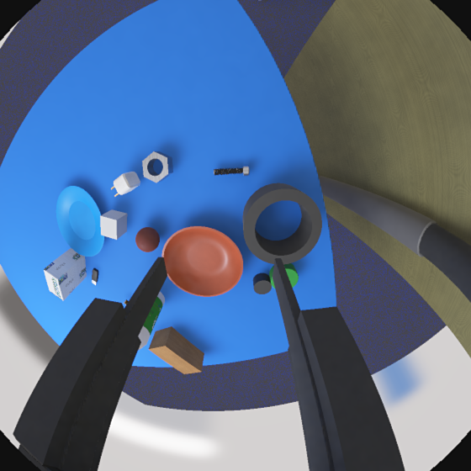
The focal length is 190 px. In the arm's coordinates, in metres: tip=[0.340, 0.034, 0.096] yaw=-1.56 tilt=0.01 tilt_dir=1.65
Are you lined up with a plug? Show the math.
Plug: pixel (126, 182)
Going straight down, the gripper lands at: (231, 197)
Offset right in the picture ≈ -0.144 m
Offset up in the picture ≈ 0.034 m
Picture right, in the arm's axes = (cos(yaw), sin(yaw)) = (cos(-1.56), sin(-1.56)) = (0.011, -1.000)
Picture up, in the arm's axes = (-sin(yaw), cos(yaw)) = (1.000, 0.011)
Move = offset right * picture right + offset up * picture up = -0.144 * (0.011, -1.000) + 0.034 * (1.000, 0.011) = (0.032, 0.144) m
Target = tip + move = (0.340, 0.034) + (0.032, 0.144) = (0.372, 0.178) m
Length of the move = sqrt(0.032^2 + 0.144^2) = 0.148 m
Lined up (within 0.02 m)? 0.148 >= 0.02, so no
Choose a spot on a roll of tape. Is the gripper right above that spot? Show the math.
Roll of tape: pixel (288, 245)
Going straight down, the gripper lands at: (231, 197)
Offset right in the picture ≈ 0.084 m
Offset up in the picture ≈ -0.064 m
Picture right, in the arm's axes = (cos(yaw), sin(yaw)) = (cos(-1.56), sin(-1.56)) = (0.011, -1.000)
Picture up, in the arm's axes = (-sin(yaw), cos(yaw)) = (1.000, 0.011)
Move = offset right * picture right + offset up * picture up = 0.084 * (0.011, -1.000) + (-0.064) * (1.000, 0.011) = (-0.063, -0.085) m
Target = tip + move = (0.340, 0.034) + (-0.063, -0.085) = (0.277, -0.051) m
Length of the move = sqrt((-0.063)^2 + (-0.085)^2) = 0.106 m
Lined up (within 0.02 m)? 0.106 >= 0.02, so no
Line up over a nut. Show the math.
Nut: pixel (150, 166)
Going straight down, the gripper lands at: (231, 197)
Offset right in the picture ≈ -0.116 m
Offset up in the picture ≈ 0.050 m
Picture right, in the arm's axes = (cos(yaw), sin(yaw)) = (cos(-1.56), sin(-1.56)) = (0.011, -1.000)
Picture up, in the arm's axes = (-sin(yaw), cos(yaw)) = (1.000, 0.011)
Move = offset right * picture right + offset up * picture up = -0.116 * (0.011, -1.000) + 0.050 * (1.000, 0.011) = (0.049, 0.117) m
Target = tip + move = (0.340, 0.034) + (0.049, 0.117) = (0.389, 0.151) m
Length of the move = sqrt(0.049^2 + 0.117^2) = 0.127 m
Lined up before moving (within 0.02 m)? 0.127 >= 0.02, so no
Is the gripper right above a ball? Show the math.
Ball: pixel (147, 239)
Going straight down, the gripper lands at: (231, 197)
Offset right in the picture ≈ -0.123 m
Offset up in the picture ≈ -0.052 m
Picture right, in the arm's axes = (cos(yaw), sin(yaw)) = (cos(-1.56), sin(-1.56)) = (0.011, -1.000)
Picture up, in the arm's axes = (-sin(yaw), cos(yaw)) = (1.000, 0.011)
Move = offset right * picture right + offset up * picture up = -0.123 * (0.011, -1.000) + (-0.052) * (1.000, 0.011) = (-0.053, 0.122) m
Target = tip + move = (0.340, 0.034) + (-0.053, 0.122) = (0.287, 0.156) m
Length of the move = sqrt((-0.053)^2 + 0.122^2) = 0.133 m
Lined up (within 0.02 m)? 0.133 >= 0.02, so no
